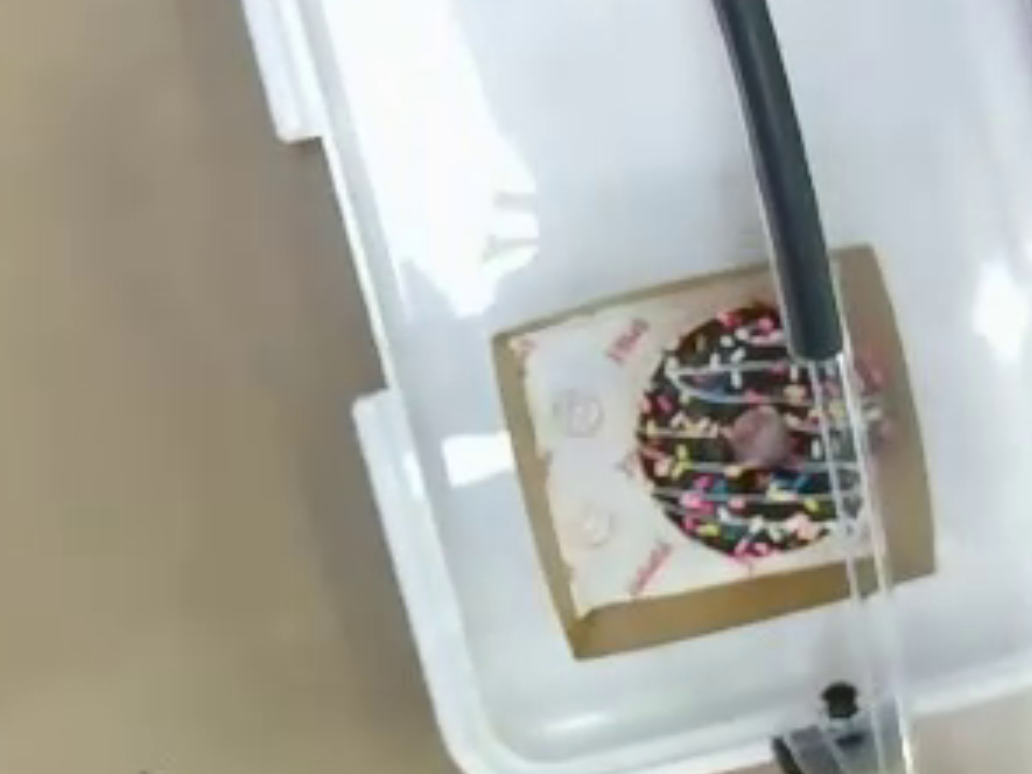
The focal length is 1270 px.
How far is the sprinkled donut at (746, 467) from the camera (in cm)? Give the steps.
Physical size ≈ 9.1 cm
Edges: (676, 344), (810, 545)
Apparent size = √((810 − 676)² + (545 − 344)²) = 242 px
Depth = focal length × physical size ÷ apparent size = 1270 × 9.1 ÷ 242 = 47.8 cm
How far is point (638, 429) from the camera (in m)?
0.464
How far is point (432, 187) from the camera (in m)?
0.461
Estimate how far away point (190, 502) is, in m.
0.510
